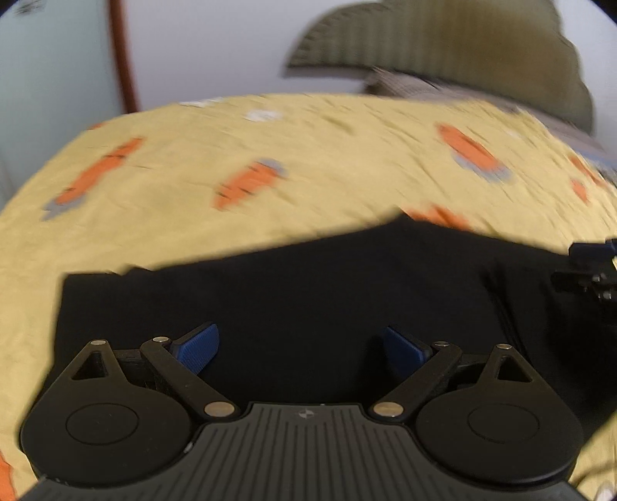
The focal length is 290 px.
Any idea how far the surface at (x=304, y=202) is from the surface at (x=427, y=169)? Use a full sentence. The real-world distance between the surface at (x=304, y=202) and the surface at (x=427, y=169) is approximately 17.5 cm.
What is the distance between the surface at (x=219, y=156) and the surface at (x=179, y=175), measured point to point? Use a full sentence. The straight-line distance between the surface at (x=219, y=156) and the surface at (x=179, y=175) is 6.0 cm.
I'd like the distance from the camera to the surface at (x=427, y=169). Tell me briefly. The surface at (x=427, y=169) sits 32.9 cm from the camera.
So how far away from us is the surface at (x=533, y=171) in this picture? Use a full sentence. From the lens, the surface at (x=533, y=171) is about 36.9 cm away.
The surface at (x=225, y=276): more than 30 cm from the lens or not? no
What's the camera's distance to the surface at (x=304, y=202)? Use a full sentence. The z-distance from the camera to the surface at (x=304, y=202) is 27.3 cm.
depth of the surface at (x=179, y=175)
Tell me briefly. The depth at the surface at (x=179, y=175) is 31.0 cm.
